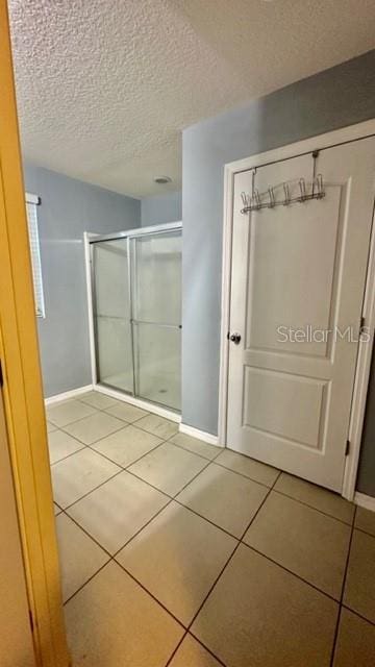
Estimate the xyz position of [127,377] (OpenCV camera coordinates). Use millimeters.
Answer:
(-687, 508, 3102)

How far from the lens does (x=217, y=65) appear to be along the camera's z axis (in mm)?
1387

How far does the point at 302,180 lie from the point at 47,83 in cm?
153

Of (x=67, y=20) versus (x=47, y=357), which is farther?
(x=47, y=357)

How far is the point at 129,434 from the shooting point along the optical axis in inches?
91.3

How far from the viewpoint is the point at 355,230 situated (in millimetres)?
1402

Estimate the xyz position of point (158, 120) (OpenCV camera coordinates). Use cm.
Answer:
(-20, -146, 185)

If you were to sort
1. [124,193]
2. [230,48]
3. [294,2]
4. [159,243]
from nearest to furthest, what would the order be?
[294,2], [230,48], [159,243], [124,193]

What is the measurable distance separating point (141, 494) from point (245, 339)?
1182 mm

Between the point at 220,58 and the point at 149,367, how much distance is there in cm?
249

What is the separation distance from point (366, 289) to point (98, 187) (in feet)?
9.77

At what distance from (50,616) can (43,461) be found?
1.62 feet

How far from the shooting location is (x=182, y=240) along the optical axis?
2.09 m

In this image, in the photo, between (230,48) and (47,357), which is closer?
(230,48)

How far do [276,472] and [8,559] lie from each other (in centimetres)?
161

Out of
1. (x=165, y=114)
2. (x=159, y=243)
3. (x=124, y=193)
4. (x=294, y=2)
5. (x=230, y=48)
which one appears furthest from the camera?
(x=124, y=193)

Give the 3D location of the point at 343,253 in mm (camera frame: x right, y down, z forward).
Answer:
(837, -428, 1453)

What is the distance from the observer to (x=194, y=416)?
88.4 inches

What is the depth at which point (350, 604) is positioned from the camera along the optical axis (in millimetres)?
1076

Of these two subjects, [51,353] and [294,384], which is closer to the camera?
[294,384]

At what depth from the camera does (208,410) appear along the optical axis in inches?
84.5

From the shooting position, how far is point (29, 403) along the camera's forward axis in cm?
70

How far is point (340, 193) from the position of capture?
4.69ft
